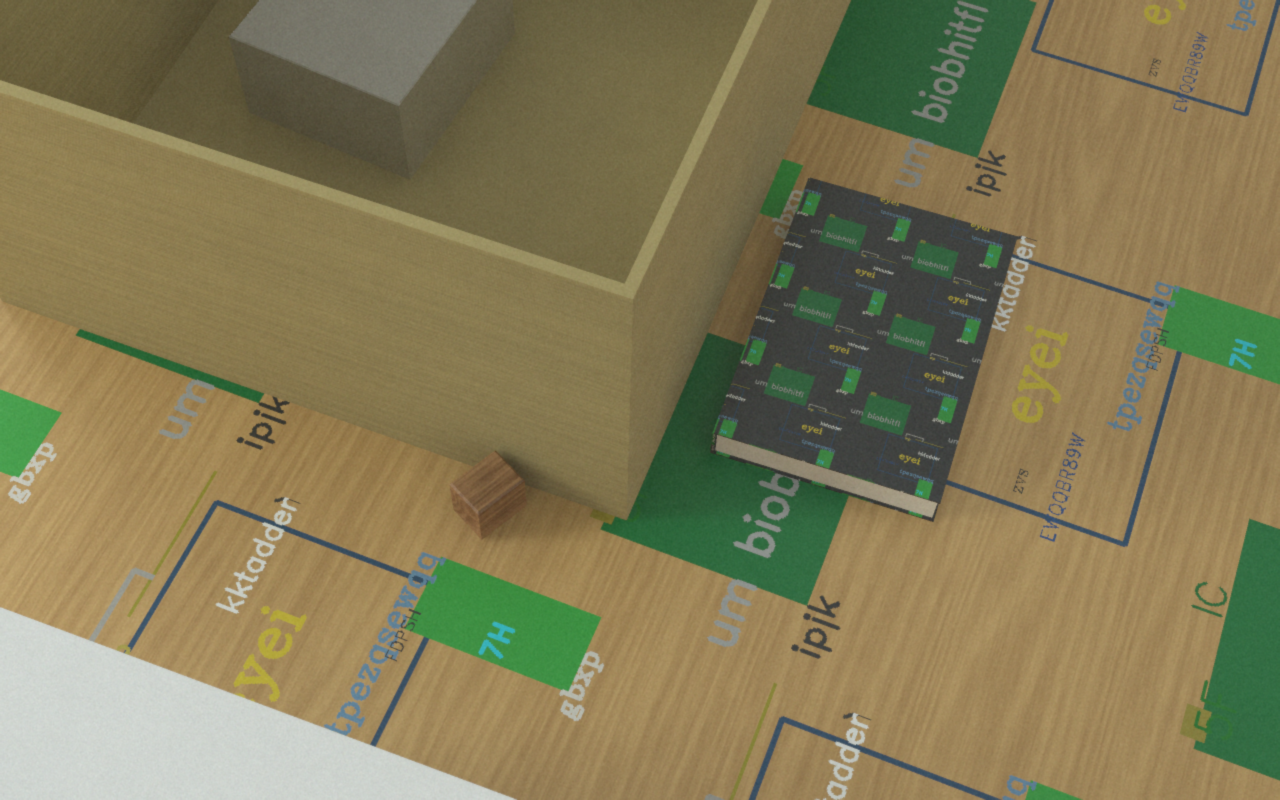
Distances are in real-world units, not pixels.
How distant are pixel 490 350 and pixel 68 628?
0.282 metres

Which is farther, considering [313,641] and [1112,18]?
[1112,18]

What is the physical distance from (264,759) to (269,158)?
551mm

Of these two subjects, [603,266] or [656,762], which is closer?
[656,762]

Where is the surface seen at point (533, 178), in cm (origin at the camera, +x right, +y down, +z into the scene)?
(-6.7, -13.9, 107.6)

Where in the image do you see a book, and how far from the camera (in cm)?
(866, 349), 99.2 cm

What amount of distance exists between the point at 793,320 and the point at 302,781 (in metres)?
0.477

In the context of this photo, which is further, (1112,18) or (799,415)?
(1112,18)

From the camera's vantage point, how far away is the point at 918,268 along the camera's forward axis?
102.2cm

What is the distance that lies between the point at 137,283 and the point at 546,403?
0.244 meters

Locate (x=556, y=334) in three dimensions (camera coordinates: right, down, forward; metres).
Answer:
(-0.040, -0.031, 0.820)

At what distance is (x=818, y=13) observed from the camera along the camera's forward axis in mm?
1036

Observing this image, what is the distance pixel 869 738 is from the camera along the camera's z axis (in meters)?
0.896

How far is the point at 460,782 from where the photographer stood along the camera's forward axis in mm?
615

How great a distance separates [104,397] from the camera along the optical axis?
0.993m

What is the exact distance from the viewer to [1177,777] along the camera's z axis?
0.889 meters

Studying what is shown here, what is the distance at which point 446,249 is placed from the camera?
31.21 inches

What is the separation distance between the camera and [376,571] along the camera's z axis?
3.083 feet
